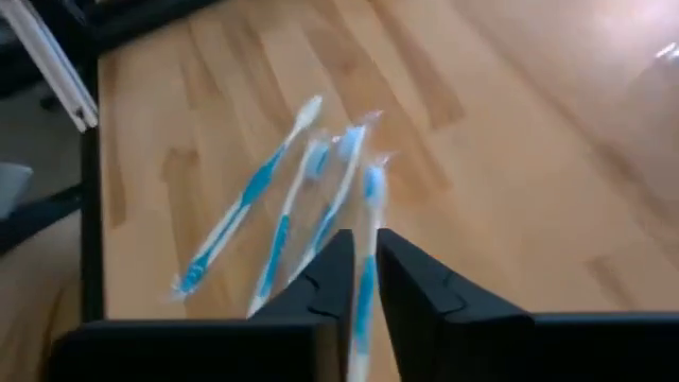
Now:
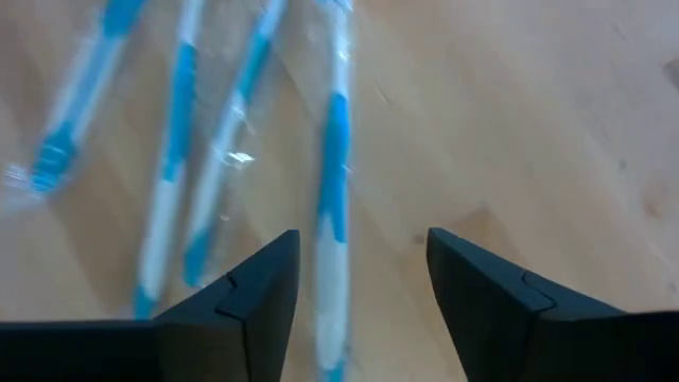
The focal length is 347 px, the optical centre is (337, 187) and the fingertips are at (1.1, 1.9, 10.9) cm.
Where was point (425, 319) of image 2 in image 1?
out of view
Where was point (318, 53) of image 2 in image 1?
[361, 231]
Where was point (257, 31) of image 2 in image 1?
[327, 213]
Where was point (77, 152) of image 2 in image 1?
[209, 270]
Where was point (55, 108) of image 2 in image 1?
[202, 245]
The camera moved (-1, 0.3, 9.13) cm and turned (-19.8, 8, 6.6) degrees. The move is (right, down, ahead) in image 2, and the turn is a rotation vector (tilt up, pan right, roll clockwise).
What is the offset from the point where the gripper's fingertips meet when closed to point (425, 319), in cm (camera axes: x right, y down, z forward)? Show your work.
Same point in image 1: out of view, so can't triangulate
Depth by eye ~ 13.4 cm
Right of the camera = (x - centre x) * depth / focal length = (425 - 337) * 13.4 / 347 = 3.4 cm
Down from the camera = (y - centre y) * depth / focal length = (319 - 187) * 13.4 / 347 = 5.1 cm
Offset = (right, down, depth) - fingertips = (3.4, 5.1, 13.4) - (1.1, 1.9, 10.9) = (2.3, 3.2, 2.5) cm
If I closed now, would that point be between the fingertips? no
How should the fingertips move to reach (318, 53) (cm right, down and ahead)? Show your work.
Same point in image 1: (361, 231)
Lens distortion: small
Corrected for the turn = (361, 231) rotated by (19.8, -8, -6.6) degrees = (310, 109)
Parallax in y = 109 - 53 = 56 px
Pixels from centre = 109 - 187 = -78 px
Depth = (focal length * move down - pixels from centre * move ahead) / parallax = (347 * 0.3 - (-78) * 9.13) / 56 = (104.1 - (-712.14)) / 56 = 816.24 / 56 = 14.6 cm
Right of the camera = (x - centre x) * depth / focal length = (318 - 337) * 14.6 / 347 = -0.8 cm
Down from the camera = (y - centre y) * depth / focal length = (53 - 187) * 14.6 / 347 = -5.6 cm
Offset = (right, down, depth) - fingertips = (-0.8, -5.6, 14.6) - (1.1, 1.9, 10.9) = (-1.9, -7.5, 3.7) cm
If I closed now, would that point be between the fingertips? no
